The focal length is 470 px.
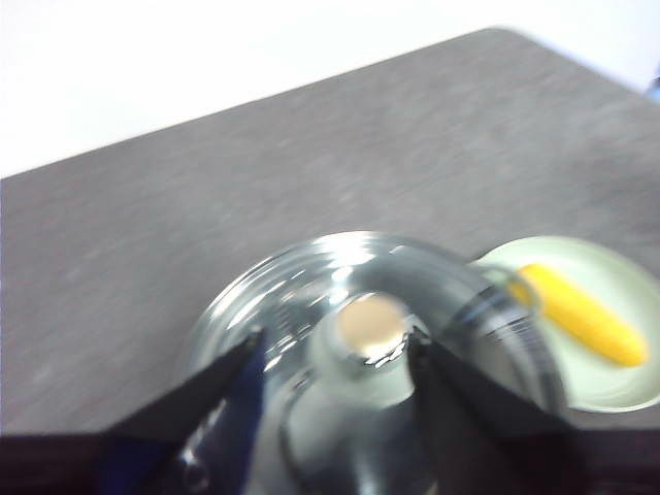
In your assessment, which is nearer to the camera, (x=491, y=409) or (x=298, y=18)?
(x=491, y=409)

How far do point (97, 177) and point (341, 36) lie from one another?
0.447 meters

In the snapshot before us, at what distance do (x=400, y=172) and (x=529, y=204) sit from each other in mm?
172

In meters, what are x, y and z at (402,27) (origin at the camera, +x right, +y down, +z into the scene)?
(0.116, -0.396, 0.843)

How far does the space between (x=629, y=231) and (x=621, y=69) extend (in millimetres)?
931

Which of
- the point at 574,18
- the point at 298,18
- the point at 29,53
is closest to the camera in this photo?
the point at 29,53

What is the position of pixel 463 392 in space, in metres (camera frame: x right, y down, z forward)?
(0.025, 0.028, 0.092)

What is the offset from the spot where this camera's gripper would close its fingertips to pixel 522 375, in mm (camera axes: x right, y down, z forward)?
(125, 60, 187)

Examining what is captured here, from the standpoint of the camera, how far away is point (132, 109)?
673 millimetres

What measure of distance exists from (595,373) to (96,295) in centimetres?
51.4

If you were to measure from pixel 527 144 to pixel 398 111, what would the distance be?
0.201m

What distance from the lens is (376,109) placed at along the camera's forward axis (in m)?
0.752

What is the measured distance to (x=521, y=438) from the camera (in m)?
0.070

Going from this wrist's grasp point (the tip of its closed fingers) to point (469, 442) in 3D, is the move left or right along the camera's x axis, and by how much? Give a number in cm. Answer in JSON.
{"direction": "right", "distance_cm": 2.4}

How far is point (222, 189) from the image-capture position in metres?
0.624

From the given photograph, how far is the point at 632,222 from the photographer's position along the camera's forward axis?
58.0 centimetres

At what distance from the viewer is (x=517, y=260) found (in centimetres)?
52.7

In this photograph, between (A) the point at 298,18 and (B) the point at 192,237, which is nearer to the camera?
(B) the point at 192,237

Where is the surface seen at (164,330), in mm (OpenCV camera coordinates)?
(-177, 84, 479)

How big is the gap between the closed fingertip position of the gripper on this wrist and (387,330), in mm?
125

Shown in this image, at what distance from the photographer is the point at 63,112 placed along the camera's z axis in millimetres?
625

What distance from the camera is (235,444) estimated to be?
0.102 meters

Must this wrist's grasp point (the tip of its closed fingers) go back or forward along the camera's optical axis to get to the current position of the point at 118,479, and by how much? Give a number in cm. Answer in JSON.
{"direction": "back", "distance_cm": 7.4}

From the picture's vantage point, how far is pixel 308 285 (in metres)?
0.364

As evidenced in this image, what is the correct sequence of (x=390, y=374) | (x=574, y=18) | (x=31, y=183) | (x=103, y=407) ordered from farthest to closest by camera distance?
1. (x=574, y=18)
2. (x=31, y=183)
3. (x=103, y=407)
4. (x=390, y=374)

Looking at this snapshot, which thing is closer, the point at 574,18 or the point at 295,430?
the point at 295,430

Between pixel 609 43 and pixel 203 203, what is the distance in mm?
1122
